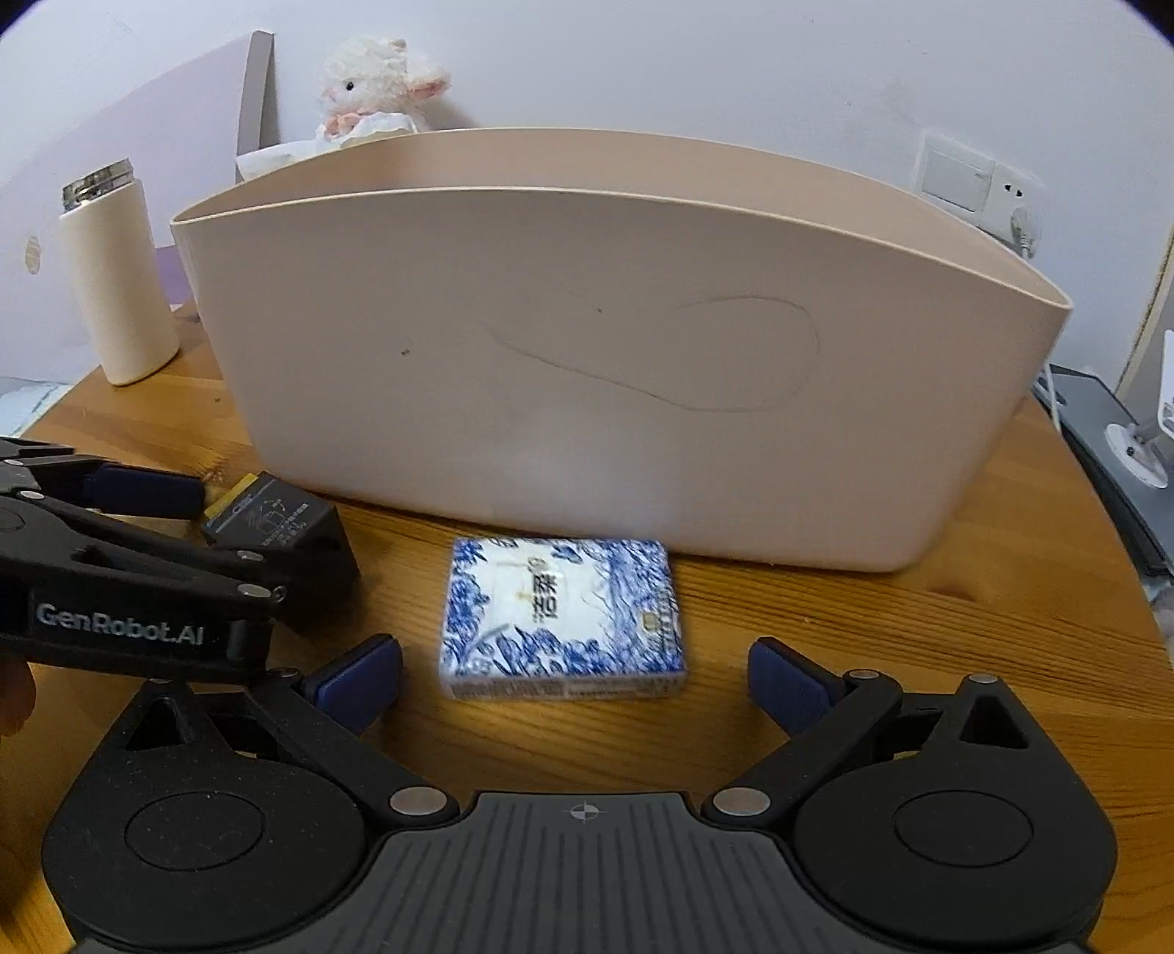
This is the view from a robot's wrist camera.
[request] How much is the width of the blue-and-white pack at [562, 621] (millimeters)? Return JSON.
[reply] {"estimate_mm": 60}
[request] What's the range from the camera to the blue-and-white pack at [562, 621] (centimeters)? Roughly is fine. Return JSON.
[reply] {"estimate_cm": 13}
